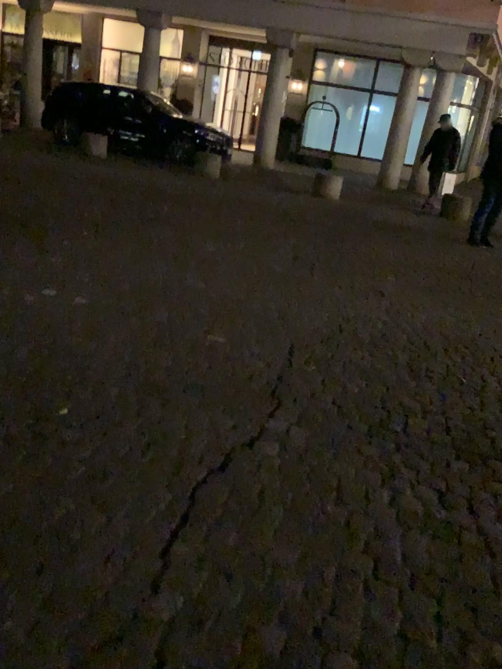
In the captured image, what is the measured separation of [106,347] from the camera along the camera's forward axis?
3222 millimetres

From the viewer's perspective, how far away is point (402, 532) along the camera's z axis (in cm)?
217

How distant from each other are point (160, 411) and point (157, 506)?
26.3 inches

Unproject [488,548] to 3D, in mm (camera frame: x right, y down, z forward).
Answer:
(764, 688, 2165)

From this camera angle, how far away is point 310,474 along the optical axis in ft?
7.93

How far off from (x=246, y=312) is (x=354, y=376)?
3.25ft

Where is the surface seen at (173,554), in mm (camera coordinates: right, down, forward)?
(-215, 611, 1871)

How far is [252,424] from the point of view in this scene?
273 centimetres

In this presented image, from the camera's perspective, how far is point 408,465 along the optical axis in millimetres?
2624

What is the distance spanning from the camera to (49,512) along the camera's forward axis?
76.7 inches

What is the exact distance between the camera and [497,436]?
3.05 m

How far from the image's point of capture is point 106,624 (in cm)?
158

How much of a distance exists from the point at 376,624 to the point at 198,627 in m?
0.47

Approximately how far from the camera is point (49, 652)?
1479 mm

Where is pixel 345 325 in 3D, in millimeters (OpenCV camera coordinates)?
(593, -56, 4256)

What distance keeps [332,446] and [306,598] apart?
3.06ft

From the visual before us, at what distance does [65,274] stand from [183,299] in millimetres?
770
